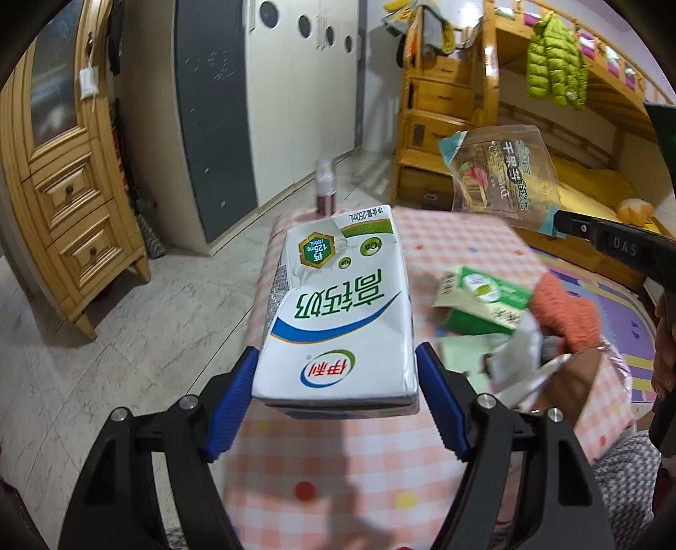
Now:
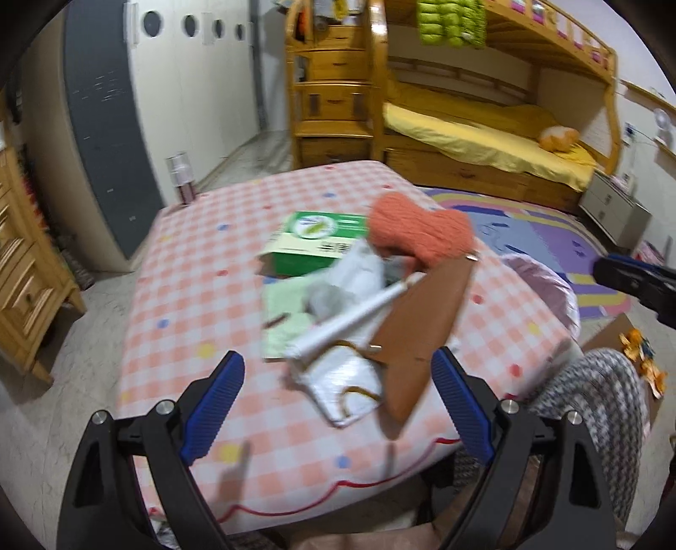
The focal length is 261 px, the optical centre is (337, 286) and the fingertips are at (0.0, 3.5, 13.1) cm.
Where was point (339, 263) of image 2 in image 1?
[516, 334]
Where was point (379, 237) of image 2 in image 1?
[541, 316]
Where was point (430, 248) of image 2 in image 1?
[575, 334]
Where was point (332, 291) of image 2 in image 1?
[511, 359]
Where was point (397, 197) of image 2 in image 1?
[554, 281]
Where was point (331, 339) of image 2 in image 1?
[513, 404]
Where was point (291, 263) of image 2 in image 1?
[465, 321]
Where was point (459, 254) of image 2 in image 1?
[592, 343]
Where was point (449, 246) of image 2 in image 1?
[587, 335]
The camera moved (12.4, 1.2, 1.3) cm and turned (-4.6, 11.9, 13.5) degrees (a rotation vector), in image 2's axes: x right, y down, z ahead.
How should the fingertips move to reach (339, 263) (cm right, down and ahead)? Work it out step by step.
Same point in image 1: (516, 334)
Lens distortion: too large to triangulate
Depth by eye ≈ 21.0 cm
Right of the camera = (x − centre x) × depth ÷ focal length = (339 − 337) × 21.0 ÷ 261 = 0.2 cm
Down from the camera = (y − centre y) × depth ÷ focal length = (263 − 286) × 21.0 ÷ 261 = -1.9 cm
Offset = (right, down, depth) − fingertips = (0.2, -1.9, 21.0) − (0.0, 3.5, 13.1) = (0.2, -5.4, 7.9) cm
Between the fingers? no
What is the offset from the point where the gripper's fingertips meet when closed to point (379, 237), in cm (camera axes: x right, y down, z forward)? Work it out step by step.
Same point in image 1: (541, 316)
Lens distortion: too large to triangulate
Depth by eye ≈ 22.4 cm
Right of the camera = (x − centre x) × depth ÷ focal length = (379 − 337) × 22.4 ÷ 261 = 3.6 cm
Down from the camera = (y − centre y) × depth ÷ focal length = (237 − 286) × 22.4 ÷ 261 = -4.2 cm
Offset = (right, down, depth) − fingertips = (3.6, -4.2, 22.4) − (0.0, 3.5, 13.1) = (3.6, -7.7, 9.3) cm
Between the fingers? no
